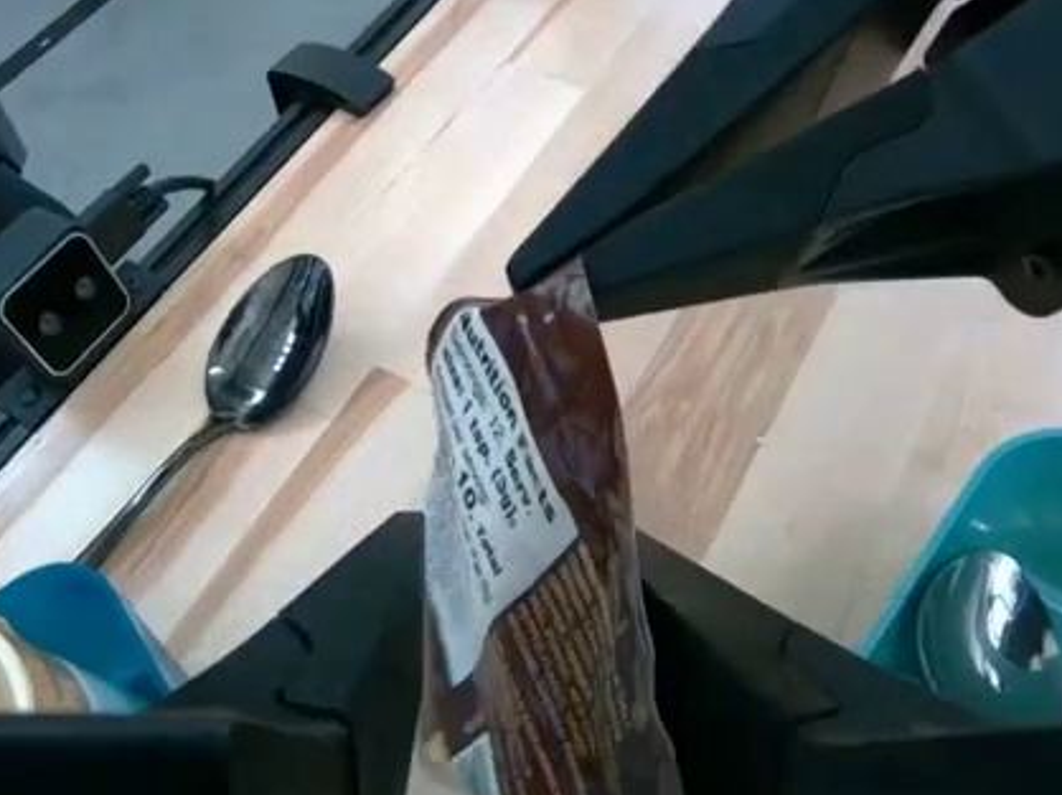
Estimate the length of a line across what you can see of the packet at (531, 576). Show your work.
Real size ~ 2.1 cm
Edges: (426, 593), (639, 559)
Size in the image = sqrt((639 - 426)**2 + (593 - 559)**2) = 216 px
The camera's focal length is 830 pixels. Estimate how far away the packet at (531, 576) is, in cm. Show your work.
Distance from the camera = focal length * real size / size in the image = 830 * 2.1 / 216 = 8.1 cm
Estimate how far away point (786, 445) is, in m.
0.277
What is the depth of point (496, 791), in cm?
7.4
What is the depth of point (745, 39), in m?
0.103
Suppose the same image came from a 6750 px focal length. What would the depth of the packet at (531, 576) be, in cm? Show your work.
Distance from the camera = focal length * real size / size in the image = 6750 * 2.1 / 216 = 65.6 cm
